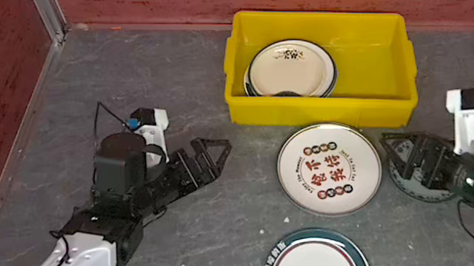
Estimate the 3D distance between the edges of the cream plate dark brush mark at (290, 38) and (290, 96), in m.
0.14
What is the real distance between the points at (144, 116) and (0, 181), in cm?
45.1
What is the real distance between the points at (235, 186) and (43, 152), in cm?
39.0
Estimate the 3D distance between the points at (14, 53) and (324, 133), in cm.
66.0
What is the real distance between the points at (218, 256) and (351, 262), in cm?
22.3
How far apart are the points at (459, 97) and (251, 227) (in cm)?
43.1
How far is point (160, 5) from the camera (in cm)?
124.4
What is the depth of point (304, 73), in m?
1.09
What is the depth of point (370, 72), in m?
1.15
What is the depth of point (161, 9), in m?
1.25
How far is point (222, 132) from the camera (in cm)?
106.2
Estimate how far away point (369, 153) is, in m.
1.02
